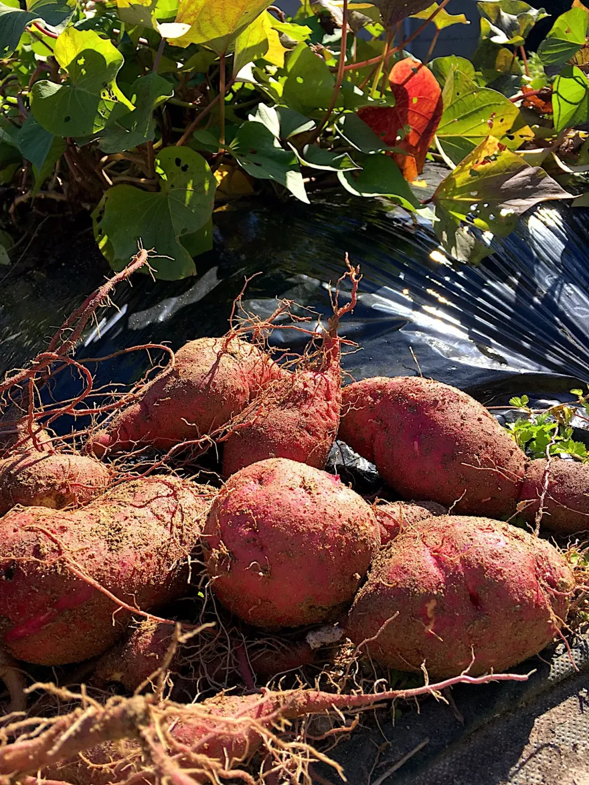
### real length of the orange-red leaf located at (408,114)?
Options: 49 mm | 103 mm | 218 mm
103 mm

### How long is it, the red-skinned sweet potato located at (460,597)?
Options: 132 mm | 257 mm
132 mm

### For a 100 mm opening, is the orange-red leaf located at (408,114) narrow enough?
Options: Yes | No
Yes

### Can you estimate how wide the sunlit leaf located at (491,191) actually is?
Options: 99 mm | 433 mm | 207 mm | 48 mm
99 mm

